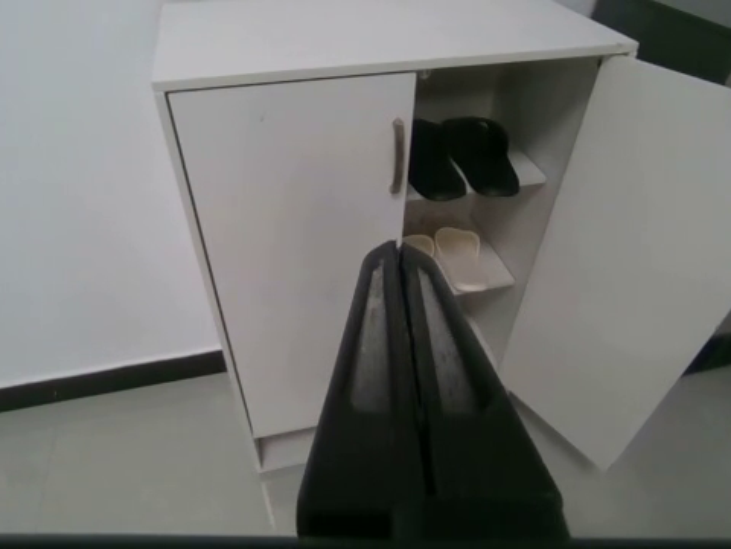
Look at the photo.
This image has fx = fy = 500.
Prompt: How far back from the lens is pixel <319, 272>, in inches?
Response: Estimated at 25 in.

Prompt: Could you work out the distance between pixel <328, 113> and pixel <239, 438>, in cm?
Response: Straight line: 75 cm.

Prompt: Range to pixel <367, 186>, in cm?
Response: Around 57 cm.

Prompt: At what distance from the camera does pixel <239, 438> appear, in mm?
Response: About 1017 mm.

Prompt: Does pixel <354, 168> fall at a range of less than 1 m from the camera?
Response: yes

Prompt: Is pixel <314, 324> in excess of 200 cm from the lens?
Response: no

